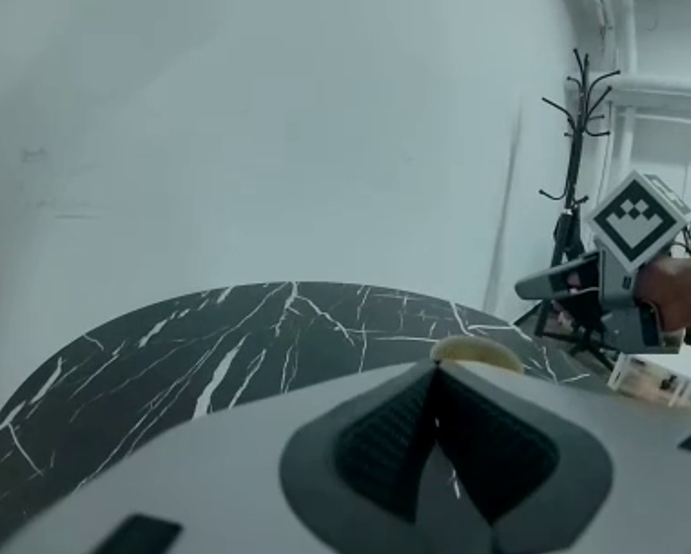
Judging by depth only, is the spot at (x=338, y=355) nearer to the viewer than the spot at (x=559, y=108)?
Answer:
yes
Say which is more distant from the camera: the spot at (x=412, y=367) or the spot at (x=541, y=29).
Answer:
the spot at (x=541, y=29)
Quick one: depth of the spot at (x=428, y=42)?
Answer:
0.631 m
